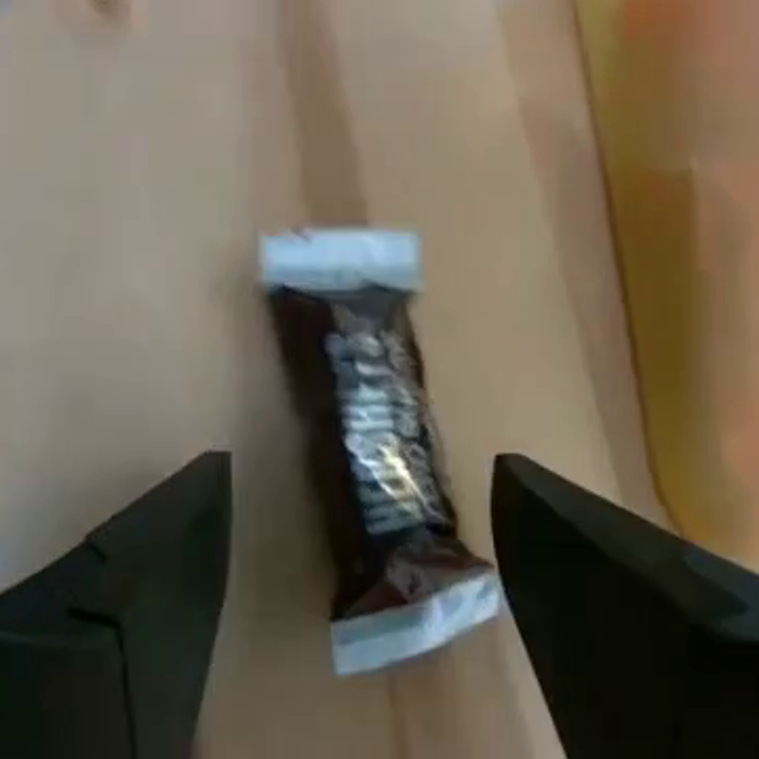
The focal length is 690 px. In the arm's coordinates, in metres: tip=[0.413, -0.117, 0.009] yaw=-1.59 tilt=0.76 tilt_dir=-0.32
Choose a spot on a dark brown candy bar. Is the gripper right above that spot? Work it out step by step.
Dark brown candy bar: at (378, 441)
Where the gripper would land: (372, 495)
Offset right in the image ≈ 0.001 m
Offset up in the image ≈ 0.009 m
Image right, in the arm's axes = (cos(yaw), sin(yaw)) = (cos(-1.59), sin(-1.59)) = (-0.019, -1.000)
Image up, in the arm's axes = (-sin(yaw), cos(yaw)) = (1.000, -0.019)
Move = offset right * image right + offset up * image up = 0.001 * (-0.019, -1.000) + 0.009 * (1.000, -0.019) = (0.009, -0.001) m
Goal = tip + move = (0.413, -0.117) + (0.009, -0.001) = (0.422, -0.118) m
Length of the move = sqrt(0.009^2 + (-0.001)^2) = 0.009 m
Lined up (within 0.02 m)? 0.009 < 0.02, so yes
